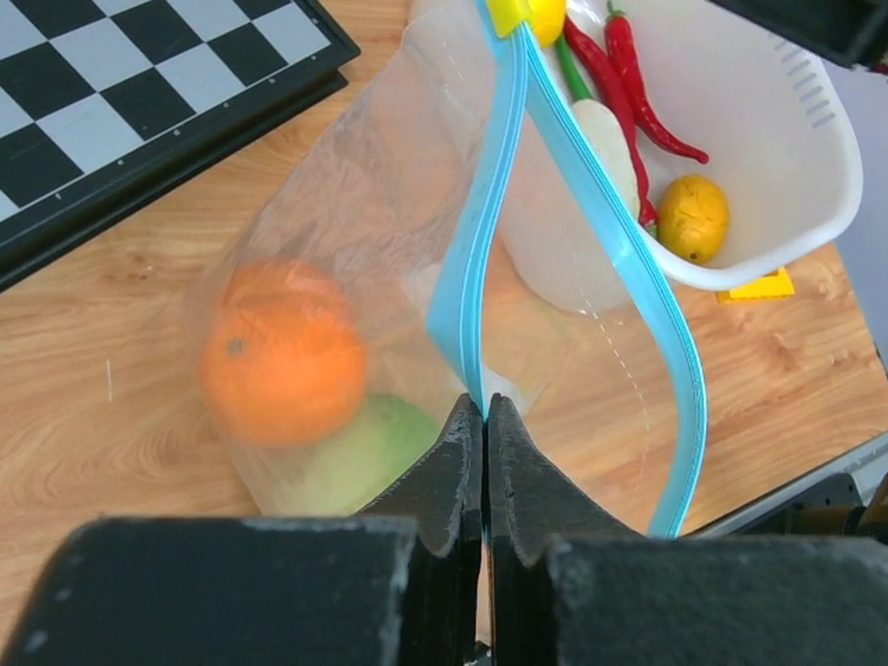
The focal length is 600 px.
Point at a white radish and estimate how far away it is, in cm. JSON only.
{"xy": [605, 131], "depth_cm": 47.1}
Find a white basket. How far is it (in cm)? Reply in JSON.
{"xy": [740, 89], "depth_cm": 51.2}
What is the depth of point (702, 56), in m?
0.527
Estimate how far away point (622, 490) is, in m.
0.460
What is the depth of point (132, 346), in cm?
33.5
